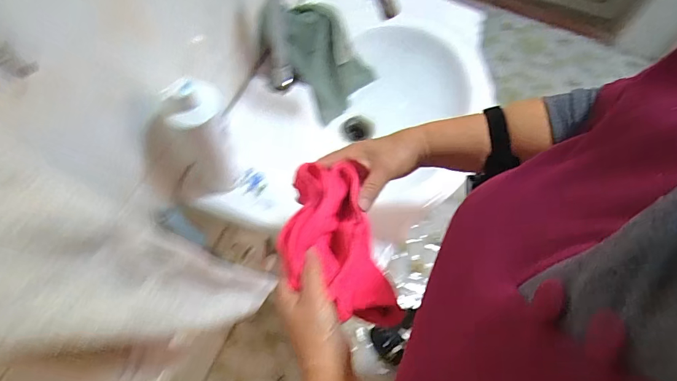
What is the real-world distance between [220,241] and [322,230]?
458 millimetres

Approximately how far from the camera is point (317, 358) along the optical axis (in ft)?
1.238

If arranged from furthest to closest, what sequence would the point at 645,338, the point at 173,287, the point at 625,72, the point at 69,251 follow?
the point at 625,72, the point at 173,287, the point at 69,251, the point at 645,338

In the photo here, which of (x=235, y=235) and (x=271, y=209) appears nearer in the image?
(x=271, y=209)

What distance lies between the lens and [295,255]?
1.415ft

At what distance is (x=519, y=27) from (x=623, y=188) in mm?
1805

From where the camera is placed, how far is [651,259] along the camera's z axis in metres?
0.157

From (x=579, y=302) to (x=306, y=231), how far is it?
1.001 feet

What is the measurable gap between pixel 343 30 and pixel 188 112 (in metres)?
0.350

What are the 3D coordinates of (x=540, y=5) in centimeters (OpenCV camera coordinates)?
(94.6, -86.9, 194.4)

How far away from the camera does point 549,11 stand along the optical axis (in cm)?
192.9

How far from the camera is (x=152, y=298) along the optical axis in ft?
0.973

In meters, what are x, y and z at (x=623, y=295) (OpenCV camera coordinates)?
(0.110, 0.040, 0.160)

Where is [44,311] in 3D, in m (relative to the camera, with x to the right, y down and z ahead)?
(-0.150, 0.061, 0.211)

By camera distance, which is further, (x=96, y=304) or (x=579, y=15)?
(x=579, y=15)

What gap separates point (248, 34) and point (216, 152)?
204 millimetres

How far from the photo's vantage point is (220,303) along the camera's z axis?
1.234 feet

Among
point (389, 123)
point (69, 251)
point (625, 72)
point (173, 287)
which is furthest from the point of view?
point (625, 72)

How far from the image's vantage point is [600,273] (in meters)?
0.172

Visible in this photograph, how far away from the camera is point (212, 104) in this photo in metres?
0.507

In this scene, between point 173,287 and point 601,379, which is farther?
point 173,287

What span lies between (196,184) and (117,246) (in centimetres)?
39.4

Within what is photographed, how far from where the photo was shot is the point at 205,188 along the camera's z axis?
640 millimetres
